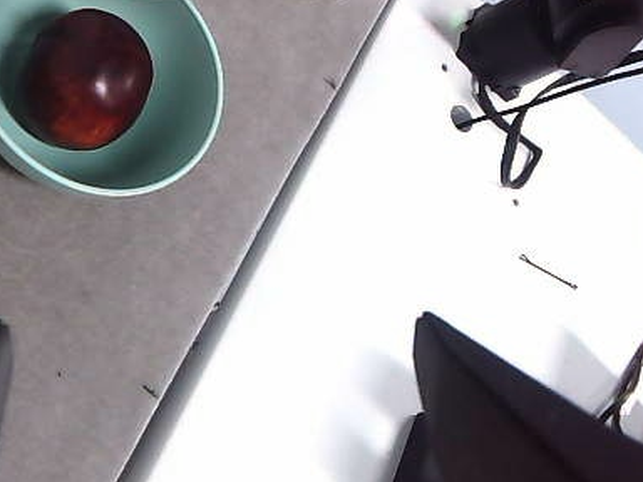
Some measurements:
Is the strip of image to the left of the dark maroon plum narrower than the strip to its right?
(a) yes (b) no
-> a
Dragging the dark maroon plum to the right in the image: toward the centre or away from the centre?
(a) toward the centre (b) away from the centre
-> a
